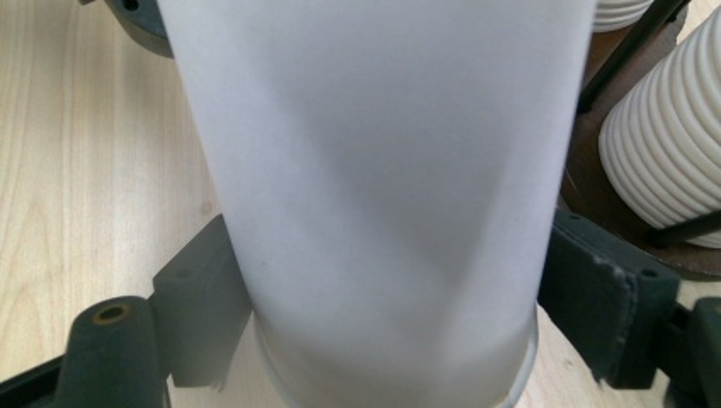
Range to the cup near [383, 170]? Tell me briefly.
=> Along the camera's viewing axis, the cup near [383, 170] is 1.9 inches out.
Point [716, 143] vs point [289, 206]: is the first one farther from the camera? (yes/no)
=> yes
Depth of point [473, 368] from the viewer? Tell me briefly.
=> The range from the camera to point [473, 368] is 2.8 inches.
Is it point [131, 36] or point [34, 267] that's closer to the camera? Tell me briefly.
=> Comparing how far point [131, 36] and point [34, 267] are from the camera, the nearer is point [131, 36].
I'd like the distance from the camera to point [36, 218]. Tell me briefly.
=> Looking through the camera, point [36, 218] is about 6.6 inches away.
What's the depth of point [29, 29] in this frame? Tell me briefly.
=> Point [29, 29] appears at a camera distance of 8.4 inches.
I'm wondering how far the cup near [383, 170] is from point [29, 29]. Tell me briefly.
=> Measured point to point, point [29, 29] and the cup near [383, 170] are 10.7 inches apart.
